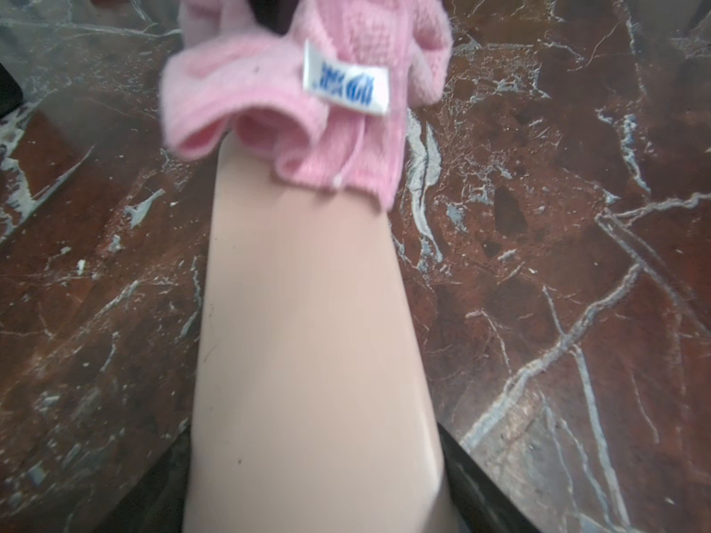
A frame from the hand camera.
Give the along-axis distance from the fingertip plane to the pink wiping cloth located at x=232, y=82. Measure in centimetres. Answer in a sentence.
Only counting the approach direction, the pink wiping cloth located at x=232, y=82 is forward of the fingertip plane by 3.6cm.
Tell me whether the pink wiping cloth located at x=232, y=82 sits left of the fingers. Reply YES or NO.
YES
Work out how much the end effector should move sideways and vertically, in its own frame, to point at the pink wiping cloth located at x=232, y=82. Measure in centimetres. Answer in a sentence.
In the gripper frame, pointing the fingers straight at the pink wiping cloth located at x=232, y=82 calls for a shift of 2.3cm left and 9.3cm up.
